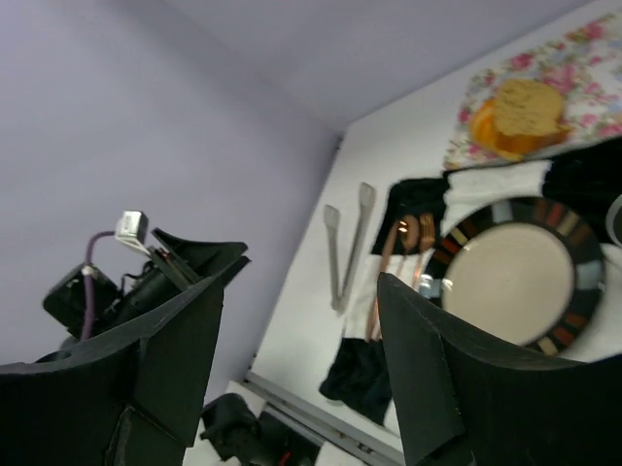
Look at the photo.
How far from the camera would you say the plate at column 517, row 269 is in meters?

About 0.444 m.

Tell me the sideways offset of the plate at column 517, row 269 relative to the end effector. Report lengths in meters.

0.244 m right.

